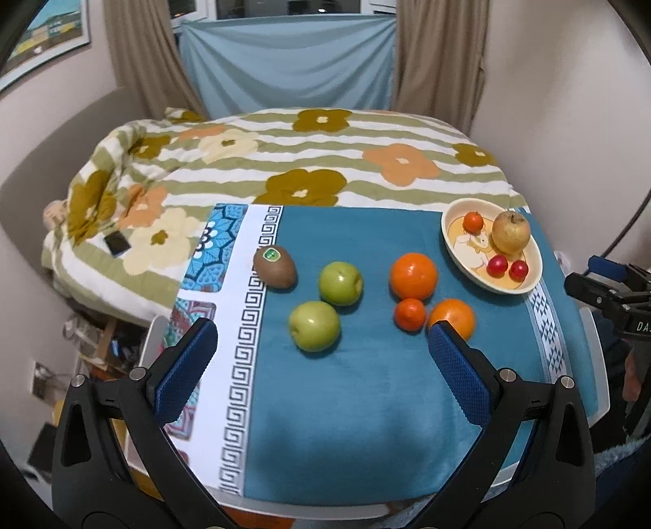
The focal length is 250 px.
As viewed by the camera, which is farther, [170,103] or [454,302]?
[170,103]

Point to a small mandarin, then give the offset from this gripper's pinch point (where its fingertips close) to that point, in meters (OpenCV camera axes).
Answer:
(409, 313), offset (0.096, 0.038, 0.131)

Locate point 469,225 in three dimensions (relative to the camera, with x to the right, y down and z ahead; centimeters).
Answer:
(24.4, -3.9, 36.8)

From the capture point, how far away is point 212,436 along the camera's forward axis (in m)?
0.192

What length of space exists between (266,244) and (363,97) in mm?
1429

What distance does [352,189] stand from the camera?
74.9cm

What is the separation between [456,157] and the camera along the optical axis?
906mm

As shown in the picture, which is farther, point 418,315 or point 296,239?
point 296,239

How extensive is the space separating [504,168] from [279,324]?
1.321 m

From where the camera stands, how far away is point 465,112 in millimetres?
1179

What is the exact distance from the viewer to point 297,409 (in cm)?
22.3

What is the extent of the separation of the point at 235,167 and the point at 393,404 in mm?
875

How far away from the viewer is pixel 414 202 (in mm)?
733

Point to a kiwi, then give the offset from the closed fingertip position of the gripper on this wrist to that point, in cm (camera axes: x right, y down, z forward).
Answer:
[275, 267], offset (-5.9, -1.3, 17.1)

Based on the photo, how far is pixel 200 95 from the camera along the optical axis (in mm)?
1264

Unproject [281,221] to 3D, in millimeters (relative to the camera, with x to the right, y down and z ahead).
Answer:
(-69, -45, 403)

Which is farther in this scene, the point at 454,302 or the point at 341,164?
the point at 341,164

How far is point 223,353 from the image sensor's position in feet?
0.854

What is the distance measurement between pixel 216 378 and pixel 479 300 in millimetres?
356

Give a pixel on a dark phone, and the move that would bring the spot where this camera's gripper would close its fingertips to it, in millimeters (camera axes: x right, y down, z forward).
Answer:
(116,243), offset (-680, -54, 486)

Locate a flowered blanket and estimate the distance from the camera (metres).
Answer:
(309,162), 0.846 metres
